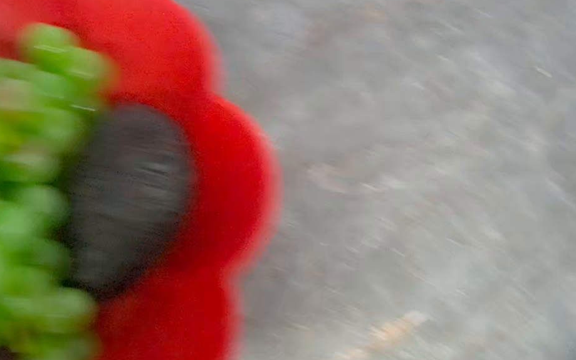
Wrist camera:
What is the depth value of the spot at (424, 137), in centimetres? 28.4 centimetres
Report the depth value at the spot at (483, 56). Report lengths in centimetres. 31.5 centimetres
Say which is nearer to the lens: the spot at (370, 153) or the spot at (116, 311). The spot at (116, 311)
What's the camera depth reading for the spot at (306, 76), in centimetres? 29.0 centimetres
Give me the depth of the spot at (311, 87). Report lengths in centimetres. 28.8 centimetres
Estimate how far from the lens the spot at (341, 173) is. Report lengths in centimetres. 26.7 centimetres
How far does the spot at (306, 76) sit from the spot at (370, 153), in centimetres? 6.4 centimetres
